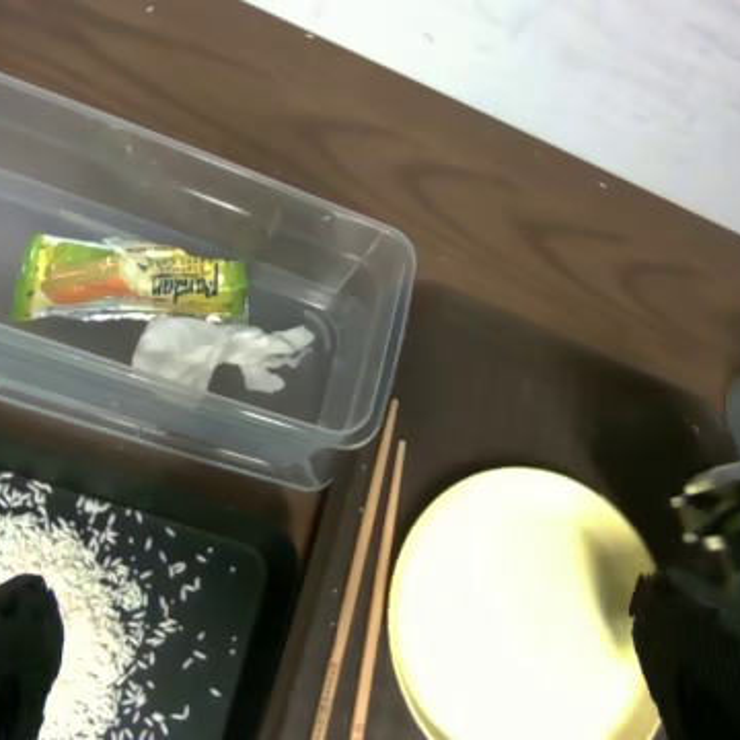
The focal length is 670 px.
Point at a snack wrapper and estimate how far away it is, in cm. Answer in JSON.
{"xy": [124, 278], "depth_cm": 41.0}
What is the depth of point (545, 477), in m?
0.460
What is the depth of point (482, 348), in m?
0.488
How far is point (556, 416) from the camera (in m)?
0.485
